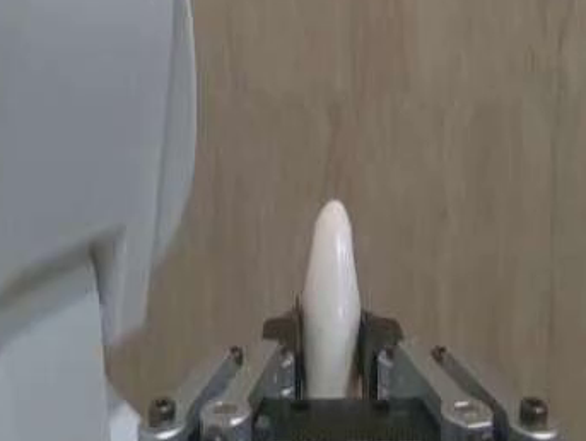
- Looking at this photo, would you say the toilet brush handle at (330, 288) is nearer to the camera than the spot at (216, 176)? Write 1 for yes and 0 for no.
- 1
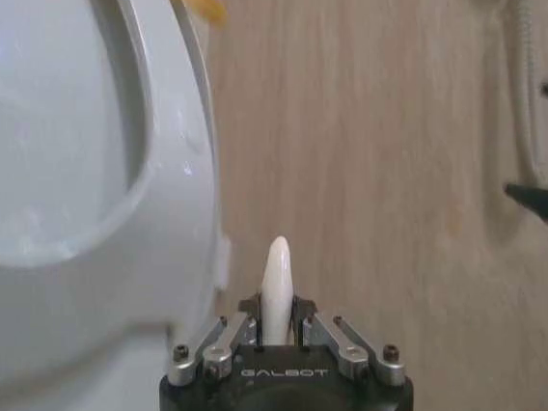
- Looking at this photo, would you say the spot at (429, 204) is nearer to the camera than the lid at (50, 169)? Write 1 for yes and 0 for no.
- 0
